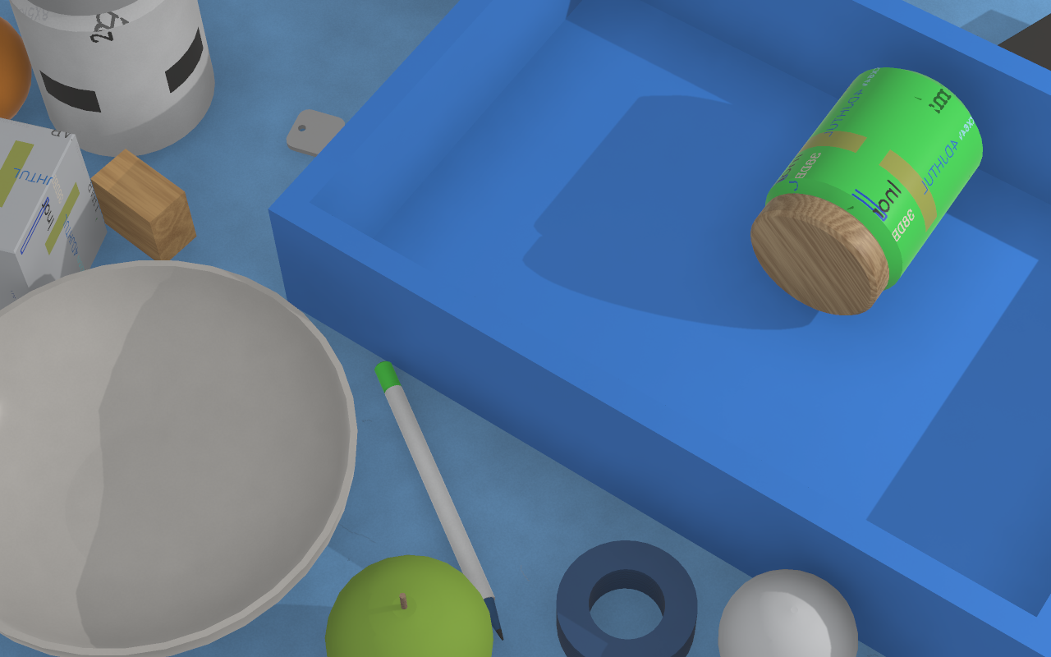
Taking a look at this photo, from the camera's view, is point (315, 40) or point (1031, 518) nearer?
point (1031, 518)

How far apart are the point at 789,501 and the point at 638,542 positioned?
0.08m

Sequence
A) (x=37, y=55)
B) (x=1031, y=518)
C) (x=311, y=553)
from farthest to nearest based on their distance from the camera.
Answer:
(x=37, y=55) → (x=1031, y=518) → (x=311, y=553)

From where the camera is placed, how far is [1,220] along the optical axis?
2.918ft

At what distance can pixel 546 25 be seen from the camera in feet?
3.37

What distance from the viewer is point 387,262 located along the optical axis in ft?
2.88

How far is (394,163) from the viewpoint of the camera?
37.46 inches

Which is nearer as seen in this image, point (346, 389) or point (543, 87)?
point (346, 389)

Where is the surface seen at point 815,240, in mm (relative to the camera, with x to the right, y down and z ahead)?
(128, -39, 899)

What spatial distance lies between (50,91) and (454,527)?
0.29 meters

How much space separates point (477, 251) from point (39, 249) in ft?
0.67

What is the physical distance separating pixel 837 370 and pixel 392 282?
21.0 centimetres

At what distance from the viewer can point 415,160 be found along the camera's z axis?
3.185 feet

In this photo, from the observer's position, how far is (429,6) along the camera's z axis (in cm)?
105.4

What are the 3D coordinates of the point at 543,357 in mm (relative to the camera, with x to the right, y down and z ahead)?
(8, 12, 850)

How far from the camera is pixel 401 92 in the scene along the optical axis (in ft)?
3.04

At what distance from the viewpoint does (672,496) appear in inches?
34.06
